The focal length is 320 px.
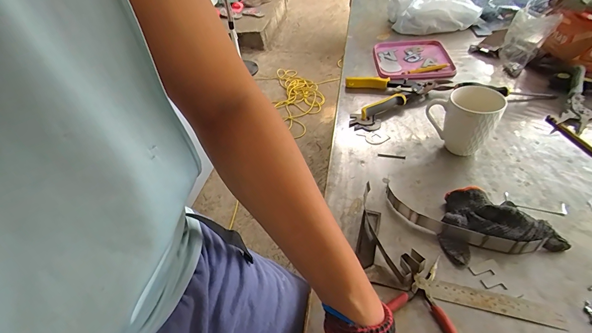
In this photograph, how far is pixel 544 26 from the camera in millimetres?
773

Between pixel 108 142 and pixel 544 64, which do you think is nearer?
pixel 108 142

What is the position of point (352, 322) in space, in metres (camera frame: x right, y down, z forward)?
(0.047, 0.130, 0.263)

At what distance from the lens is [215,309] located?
0.364m

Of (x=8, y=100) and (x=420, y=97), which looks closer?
(x=8, y=100)

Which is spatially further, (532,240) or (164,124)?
(532,240)

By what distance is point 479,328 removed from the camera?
1.229ft

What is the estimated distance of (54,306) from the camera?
203mm

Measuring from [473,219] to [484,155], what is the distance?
0.187m

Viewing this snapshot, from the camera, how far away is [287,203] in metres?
0.305

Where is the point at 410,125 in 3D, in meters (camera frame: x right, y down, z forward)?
(0.237, -0.084, 0.659)

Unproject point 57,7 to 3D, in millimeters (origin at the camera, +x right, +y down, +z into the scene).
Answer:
(-128, -86, 170)

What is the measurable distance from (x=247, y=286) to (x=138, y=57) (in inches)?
11.61

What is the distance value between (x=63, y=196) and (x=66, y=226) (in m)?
0.021

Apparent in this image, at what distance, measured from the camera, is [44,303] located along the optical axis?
19.9cm

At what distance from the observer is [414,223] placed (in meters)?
0.482

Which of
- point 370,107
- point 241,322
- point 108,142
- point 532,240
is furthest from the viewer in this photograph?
point 370,107

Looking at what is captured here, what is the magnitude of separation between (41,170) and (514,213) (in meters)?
0.517

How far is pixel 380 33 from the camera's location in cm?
99.9

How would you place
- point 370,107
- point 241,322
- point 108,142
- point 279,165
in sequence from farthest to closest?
point 370,107
point 241,322
point 279,165
point 108,142

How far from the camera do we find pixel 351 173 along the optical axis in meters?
0.576

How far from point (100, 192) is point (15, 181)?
0.041 metres

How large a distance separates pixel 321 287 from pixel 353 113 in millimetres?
496
